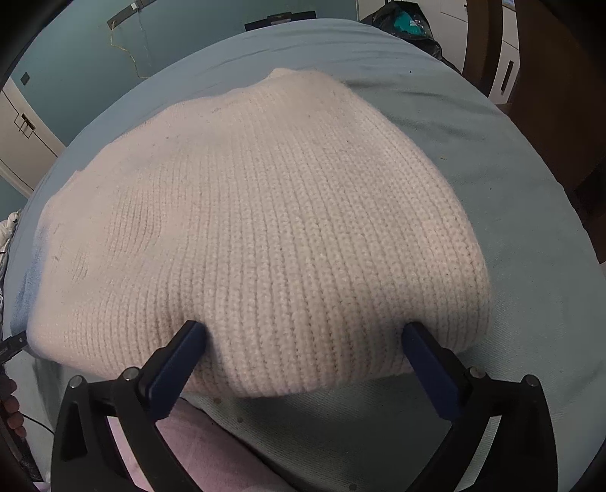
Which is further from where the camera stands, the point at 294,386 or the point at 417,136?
the point at 417,136

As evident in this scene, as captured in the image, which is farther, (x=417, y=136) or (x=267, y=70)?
(x=267, y=70)

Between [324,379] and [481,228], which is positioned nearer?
[324,379]

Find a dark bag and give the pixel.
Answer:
[409,27]

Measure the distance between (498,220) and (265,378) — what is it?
21.6 cm

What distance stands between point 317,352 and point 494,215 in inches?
7.54

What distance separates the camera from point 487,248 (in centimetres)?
14.7

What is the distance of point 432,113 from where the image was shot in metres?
0.21

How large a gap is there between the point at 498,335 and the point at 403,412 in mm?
90

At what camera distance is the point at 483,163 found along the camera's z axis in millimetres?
175

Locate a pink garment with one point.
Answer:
(197,446)

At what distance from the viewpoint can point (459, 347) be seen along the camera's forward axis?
98mm

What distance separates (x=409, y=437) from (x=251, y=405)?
111mm

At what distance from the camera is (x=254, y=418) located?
0.13 metres

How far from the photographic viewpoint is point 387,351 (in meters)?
0.10

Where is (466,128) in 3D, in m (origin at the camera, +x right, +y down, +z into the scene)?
(0.191, -0.152, 0.194)

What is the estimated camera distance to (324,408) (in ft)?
0.42

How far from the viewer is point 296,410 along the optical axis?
130 mm

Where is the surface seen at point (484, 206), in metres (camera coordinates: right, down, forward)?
(0.162, -0.046, 0.160)
